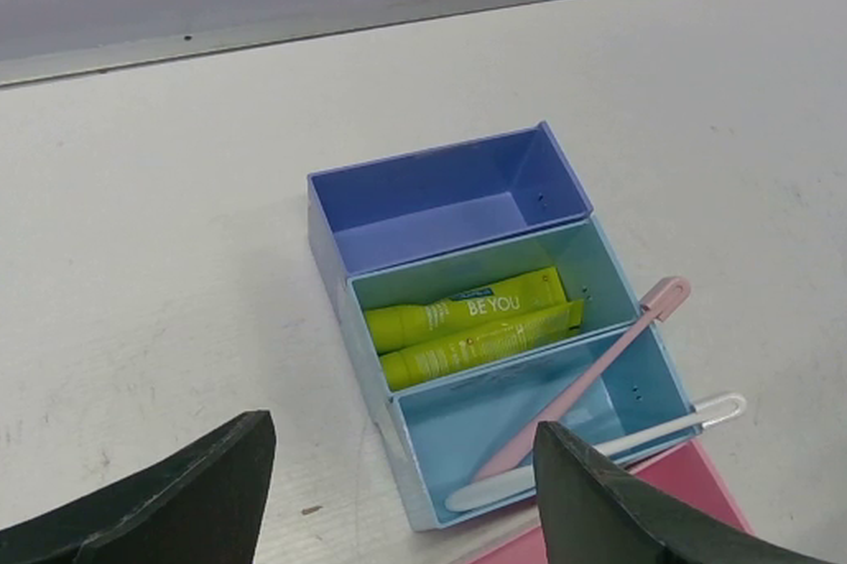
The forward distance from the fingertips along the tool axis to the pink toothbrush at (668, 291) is 19.0 cm.
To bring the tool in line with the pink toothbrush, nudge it right.
